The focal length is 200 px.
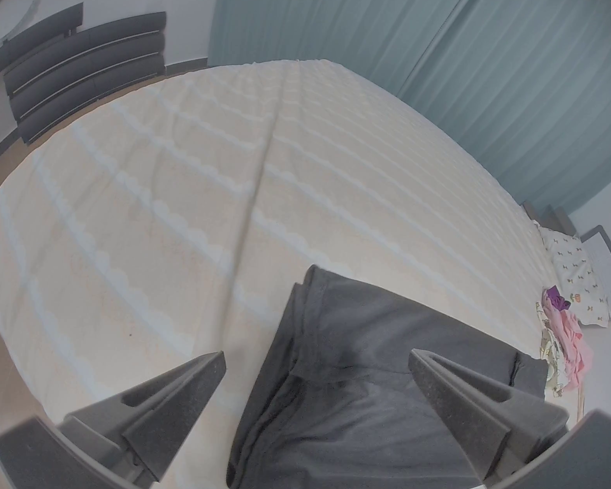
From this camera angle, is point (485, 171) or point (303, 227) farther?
point (485, 171)

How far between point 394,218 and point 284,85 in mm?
434

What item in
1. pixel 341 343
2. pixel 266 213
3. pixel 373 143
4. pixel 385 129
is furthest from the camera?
pixel 385 129

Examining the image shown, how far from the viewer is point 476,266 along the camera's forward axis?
0.31 meters

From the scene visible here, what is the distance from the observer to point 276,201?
0.747 ft

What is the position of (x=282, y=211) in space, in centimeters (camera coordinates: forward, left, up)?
(22.3, 2.6, 3.7)

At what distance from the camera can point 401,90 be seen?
3.416 feet

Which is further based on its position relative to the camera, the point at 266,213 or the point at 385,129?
the point at 385,129

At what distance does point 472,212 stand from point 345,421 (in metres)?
0.56

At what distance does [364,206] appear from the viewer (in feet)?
0.92

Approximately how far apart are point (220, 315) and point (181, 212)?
110mm

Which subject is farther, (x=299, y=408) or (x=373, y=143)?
(x=373, y=143)

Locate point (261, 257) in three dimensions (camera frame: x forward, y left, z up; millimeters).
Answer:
(186, 41, -12)

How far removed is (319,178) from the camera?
27.7 centimetres

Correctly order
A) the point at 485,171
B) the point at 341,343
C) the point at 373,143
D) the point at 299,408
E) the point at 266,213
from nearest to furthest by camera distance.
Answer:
the point at 299,408, the point at 341,343, the point at 266,213, the point at 373,143, the point at 485,171

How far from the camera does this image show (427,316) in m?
0.21

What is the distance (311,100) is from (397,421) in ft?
1.99

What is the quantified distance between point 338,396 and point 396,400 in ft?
0.22

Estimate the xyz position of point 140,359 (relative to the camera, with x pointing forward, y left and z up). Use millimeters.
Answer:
(113, 126, -84)

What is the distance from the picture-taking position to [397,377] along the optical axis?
6.56 inches

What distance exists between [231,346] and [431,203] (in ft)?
1.35

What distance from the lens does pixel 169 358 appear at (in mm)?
121

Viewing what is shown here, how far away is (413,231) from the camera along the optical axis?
11.50 inches
